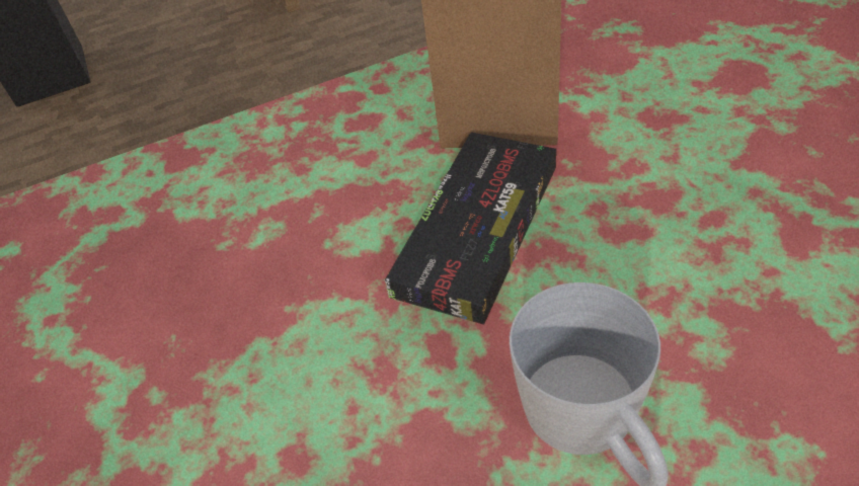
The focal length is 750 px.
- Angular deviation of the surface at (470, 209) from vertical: 90°
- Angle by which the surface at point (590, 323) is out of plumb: 6°
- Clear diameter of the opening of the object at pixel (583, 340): 8.6 cm
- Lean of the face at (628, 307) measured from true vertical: 3°
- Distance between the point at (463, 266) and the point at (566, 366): 10.6 cm
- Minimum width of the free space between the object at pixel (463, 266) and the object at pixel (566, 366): 5.2 cm
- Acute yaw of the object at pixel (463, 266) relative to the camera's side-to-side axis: 66°
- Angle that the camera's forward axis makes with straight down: 42°
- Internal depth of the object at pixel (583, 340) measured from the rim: 7.1 cm
